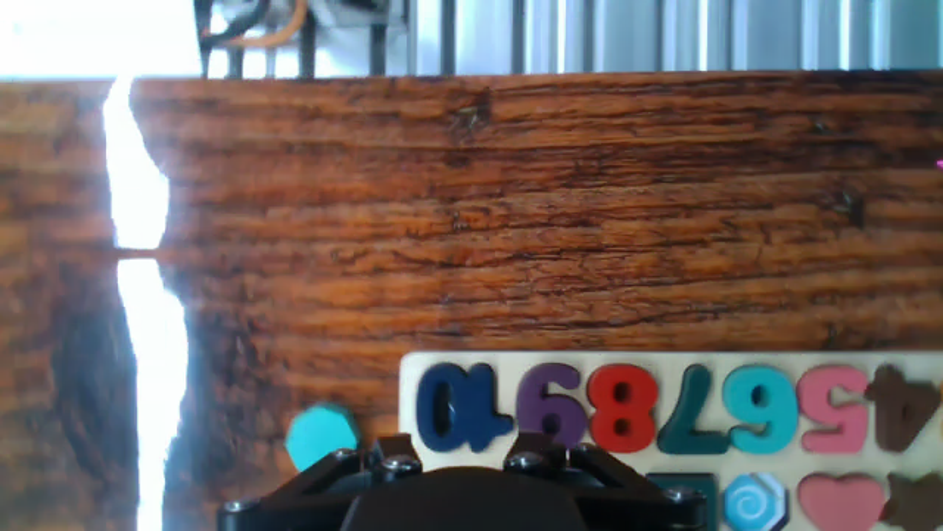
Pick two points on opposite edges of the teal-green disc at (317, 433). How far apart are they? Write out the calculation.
Physical size ≈ 4.0 cm
Edge pixels: (285, 447), (354, 419)
Size in pixels = sqrt((354 - 285)^2 + (447 - 419)^2) = 74 px
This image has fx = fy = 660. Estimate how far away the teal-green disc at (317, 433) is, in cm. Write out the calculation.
Distance = focal length * physical size / size in pixels = 660 * 4.0 / 74 = 35.7 cm
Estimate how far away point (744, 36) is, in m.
0.372
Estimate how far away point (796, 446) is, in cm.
36.1
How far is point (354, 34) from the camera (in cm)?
37.3
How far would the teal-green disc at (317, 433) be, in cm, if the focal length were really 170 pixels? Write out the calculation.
Distance = focal length * physical size / size in pixels = 170 * 4.0 / 74 = 9.2 cm
